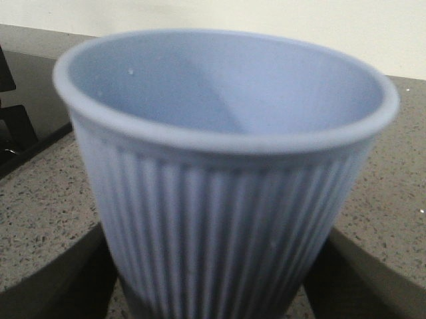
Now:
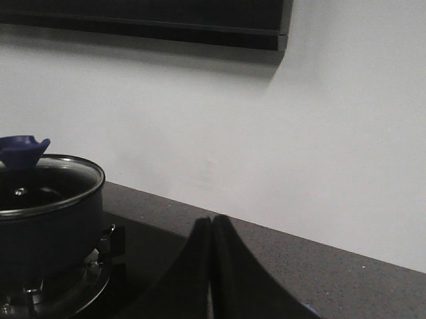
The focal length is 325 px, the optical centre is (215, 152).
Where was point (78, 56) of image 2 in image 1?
out of view
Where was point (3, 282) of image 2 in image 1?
out of view
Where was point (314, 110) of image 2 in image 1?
out of view
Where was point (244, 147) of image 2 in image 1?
out of view
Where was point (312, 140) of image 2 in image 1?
out of view
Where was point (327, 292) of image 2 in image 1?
hidden
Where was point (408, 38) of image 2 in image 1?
out of view
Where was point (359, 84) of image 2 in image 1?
out of view
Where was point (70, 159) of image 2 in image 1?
out of view
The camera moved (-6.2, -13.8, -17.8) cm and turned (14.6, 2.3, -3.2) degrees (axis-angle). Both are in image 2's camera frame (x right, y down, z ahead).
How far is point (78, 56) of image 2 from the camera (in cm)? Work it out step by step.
In image 1: out of view, so can't triangulate
Estimated depth: about 64.0 cm
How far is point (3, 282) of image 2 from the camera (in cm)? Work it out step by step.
In image 1: out of view, so can't triangulate
Estimated depth: about 34.1 cm
